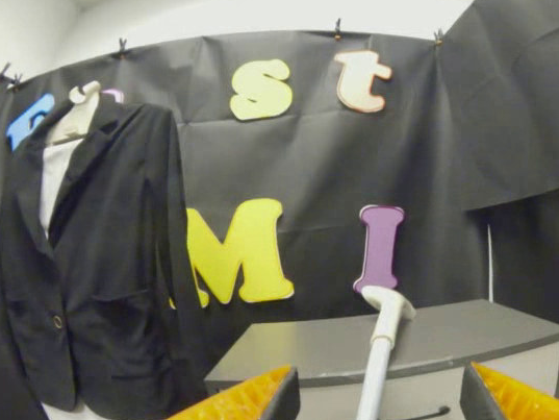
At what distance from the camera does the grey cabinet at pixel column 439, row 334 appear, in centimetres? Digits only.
48.1
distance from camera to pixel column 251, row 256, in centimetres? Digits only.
99.7
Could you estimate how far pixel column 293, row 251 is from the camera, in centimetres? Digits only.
101.0
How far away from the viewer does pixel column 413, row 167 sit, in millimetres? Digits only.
1057
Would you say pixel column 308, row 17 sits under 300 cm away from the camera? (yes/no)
yes
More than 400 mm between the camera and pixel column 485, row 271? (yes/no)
yes
